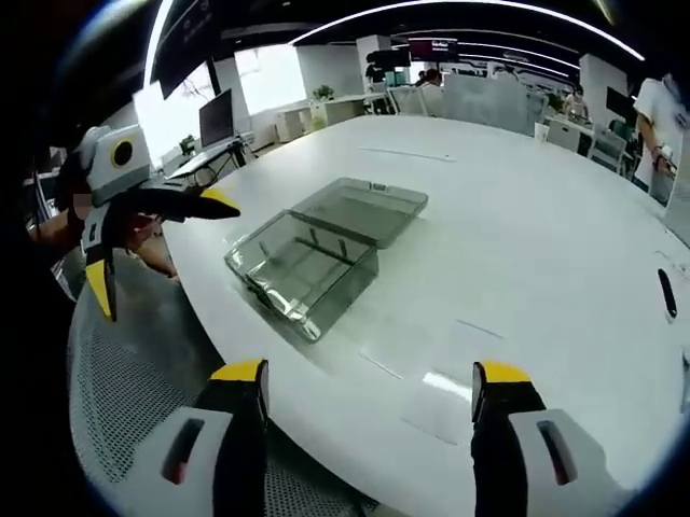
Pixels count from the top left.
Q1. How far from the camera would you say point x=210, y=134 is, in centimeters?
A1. Approximately 74.8cm.

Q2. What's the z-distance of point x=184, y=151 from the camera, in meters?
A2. Approximately 1.730m.

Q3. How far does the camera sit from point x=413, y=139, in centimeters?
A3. Approximately 64.1cm.

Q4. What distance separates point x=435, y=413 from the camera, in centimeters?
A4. Approximately 14.4cm.

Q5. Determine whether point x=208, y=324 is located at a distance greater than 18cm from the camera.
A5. Yes.

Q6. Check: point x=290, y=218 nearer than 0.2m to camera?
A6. No.

